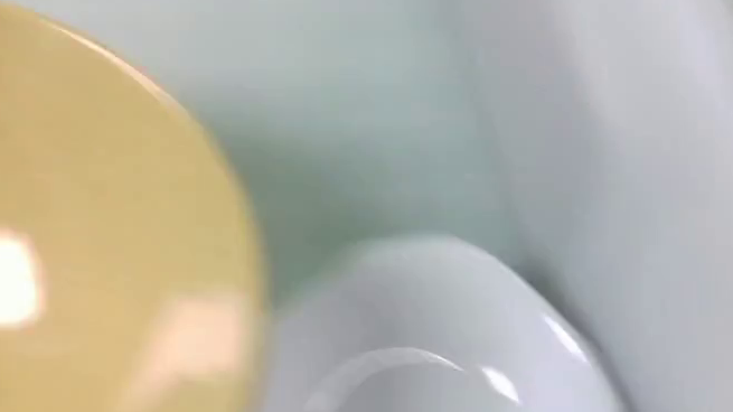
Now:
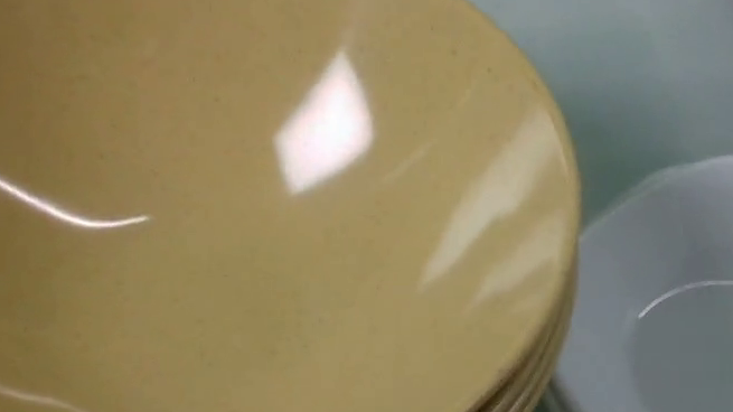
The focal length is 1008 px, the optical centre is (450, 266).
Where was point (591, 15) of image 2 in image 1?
[304, 45]
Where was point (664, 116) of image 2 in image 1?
[370, 165]
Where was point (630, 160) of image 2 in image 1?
[334, 212]
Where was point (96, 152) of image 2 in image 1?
out of view
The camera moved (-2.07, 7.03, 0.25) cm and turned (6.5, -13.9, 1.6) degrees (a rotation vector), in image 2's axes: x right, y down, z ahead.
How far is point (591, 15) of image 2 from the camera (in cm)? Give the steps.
In image 1: (304, 45)
Lens distortion: small
Without the rotation = (304, 45) rotated by (-6.5, 13.9, -1.6) degrees = (546, 165)
Shift in y = 165 − 15 = 150 px
Pixels from centre = 165 − 266 = -101 px
Depth = (focal length × move down − pixels from centre × move ahead) / shift = (1008 × 7.03 − (-101) × 0.25) / 150 = (7086.24 − (-25.25)) / 150 = 7111.49 / 150 = 47.4 cm
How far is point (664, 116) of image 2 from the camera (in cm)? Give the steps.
In image 1: (370, 165)
Lens distortion: small
Without the rotation = (370, 165) rotated by (-6.5, 13.9, -1.6) degrees = (615, 279)
Shift in y = 279 − 116 = 163 px
Pixels from centre = 279 − 266 = 13 px
Depth = (focal length × move down − pixels from centre × move ahead) / shift = (1008 × 7.03 − 13 × 0.25) / 163 = (7086.24 − 3.25) / 163 = 7082.99 / 163 = 43.5 cm
